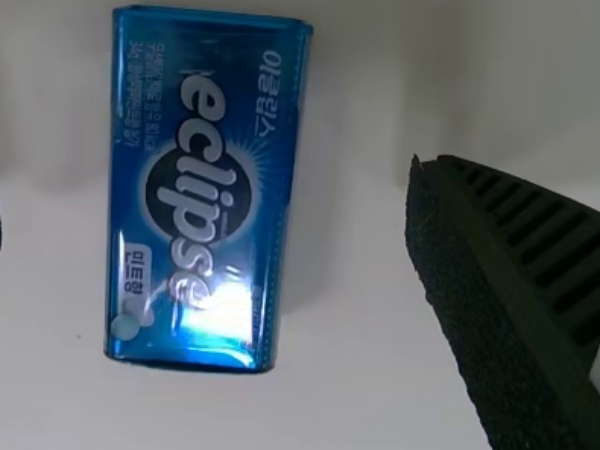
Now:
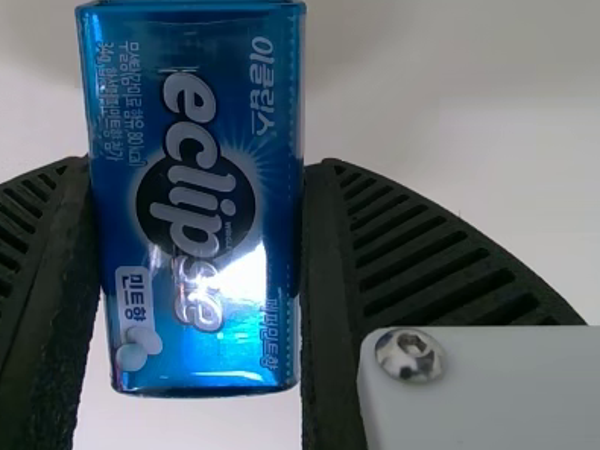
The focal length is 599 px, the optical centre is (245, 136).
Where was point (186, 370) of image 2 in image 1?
moved
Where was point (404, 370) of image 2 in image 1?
on the gripper
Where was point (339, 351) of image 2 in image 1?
on the gripper
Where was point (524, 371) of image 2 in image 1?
out of view
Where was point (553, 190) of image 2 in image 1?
out of view
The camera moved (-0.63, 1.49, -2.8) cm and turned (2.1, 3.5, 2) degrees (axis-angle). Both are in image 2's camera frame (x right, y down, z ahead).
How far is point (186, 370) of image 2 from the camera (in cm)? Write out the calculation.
In image 1: it moved, so can't triangulate
Depth by eye ≈ 11.0 cm
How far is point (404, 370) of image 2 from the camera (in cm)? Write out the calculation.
In image 1: it moves with the camera, so can't triangulate
Depth by eye ≈ 6.1 cm
